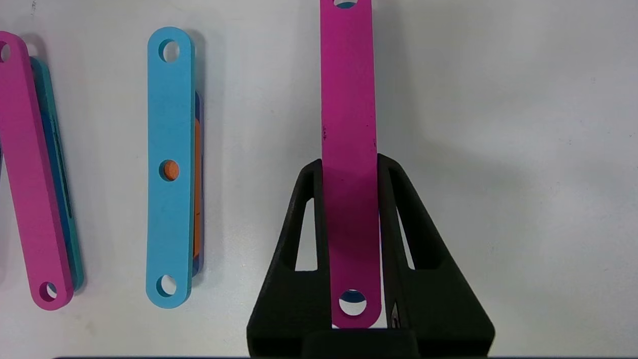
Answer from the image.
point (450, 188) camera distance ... 0.134 m.
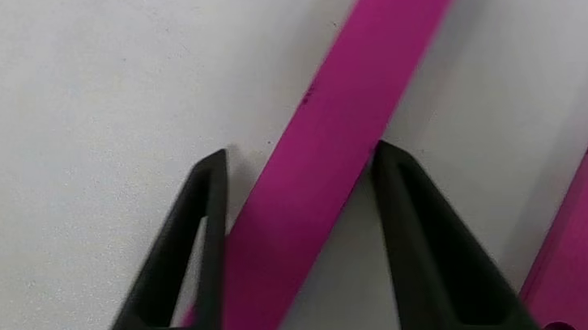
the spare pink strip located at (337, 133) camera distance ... 0.117 m.
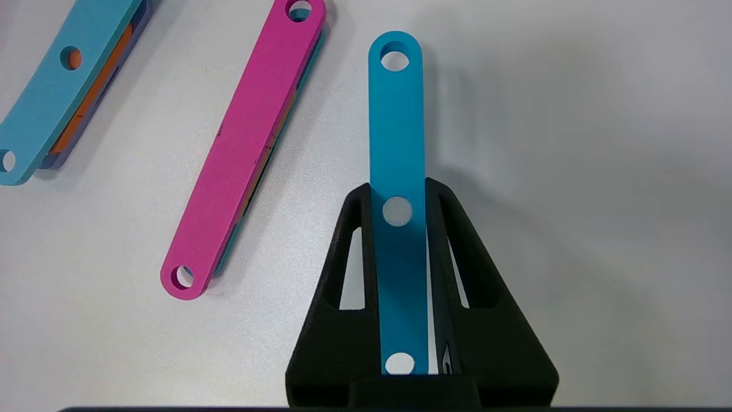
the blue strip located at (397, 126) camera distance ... 0.125 m.
